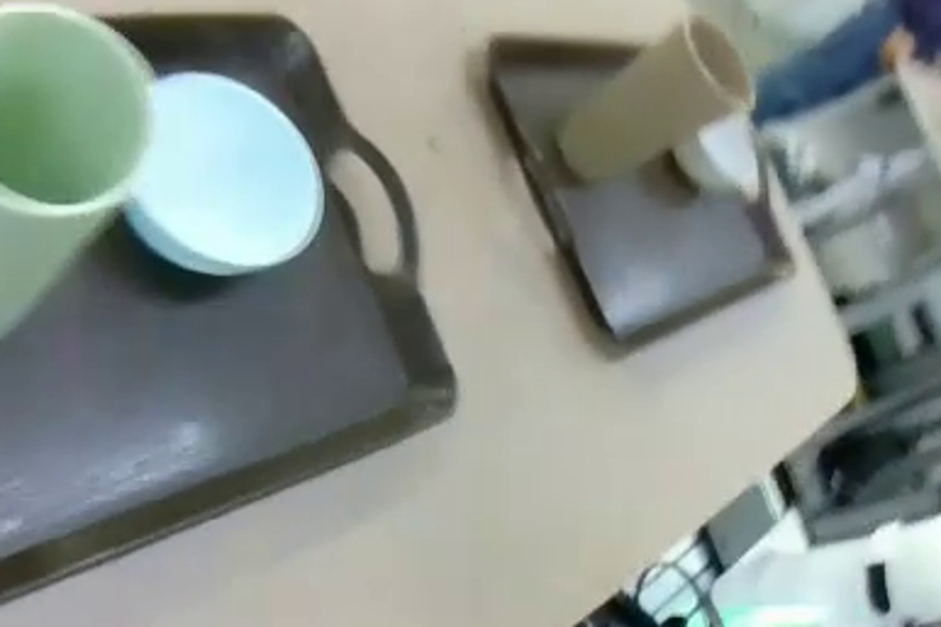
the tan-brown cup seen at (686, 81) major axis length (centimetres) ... 17.2
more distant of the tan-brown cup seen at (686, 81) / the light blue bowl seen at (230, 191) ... tan-brown cup
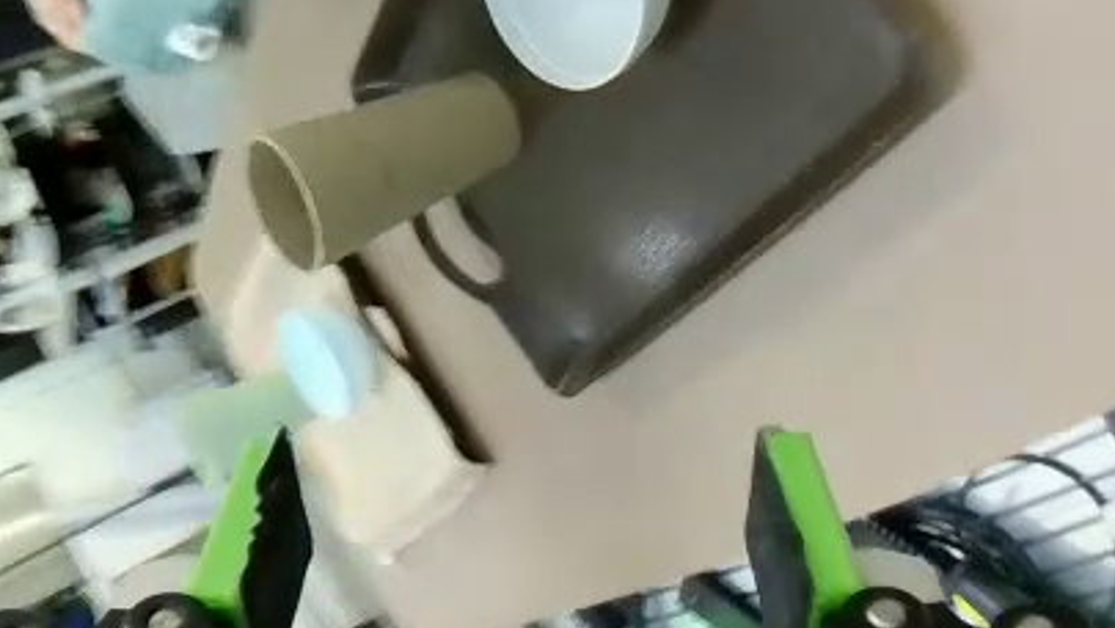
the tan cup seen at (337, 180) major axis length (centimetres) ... 17.0
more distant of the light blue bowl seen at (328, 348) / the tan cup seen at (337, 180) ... light blue bowl
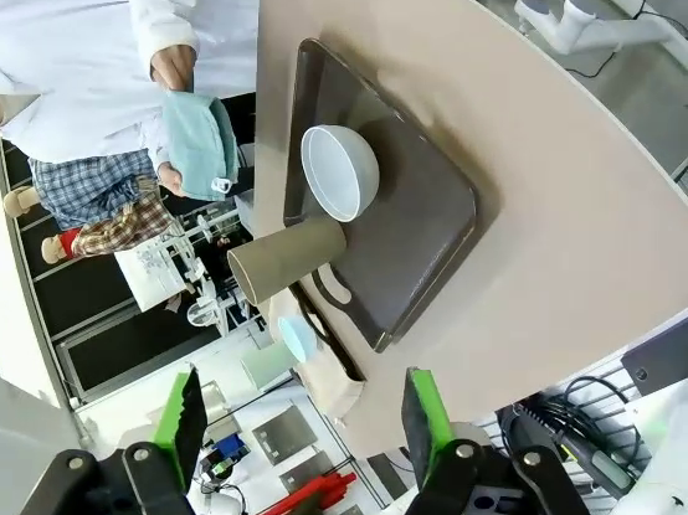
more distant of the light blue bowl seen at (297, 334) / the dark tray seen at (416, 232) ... light blue bowl
